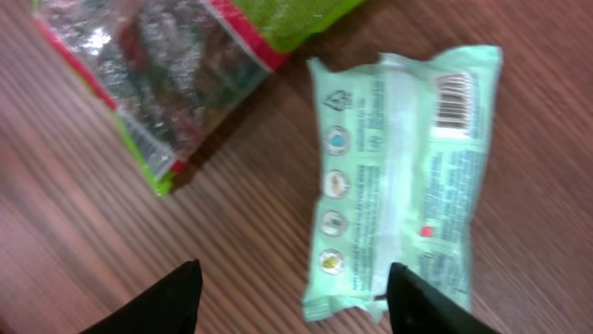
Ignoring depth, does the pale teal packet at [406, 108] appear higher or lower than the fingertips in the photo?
Higher.
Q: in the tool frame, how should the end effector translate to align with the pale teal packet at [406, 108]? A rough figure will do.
5 centimetres to the right, 4 centimetres up.
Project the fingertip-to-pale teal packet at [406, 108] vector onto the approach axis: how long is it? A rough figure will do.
Approximately 5 centimetres.
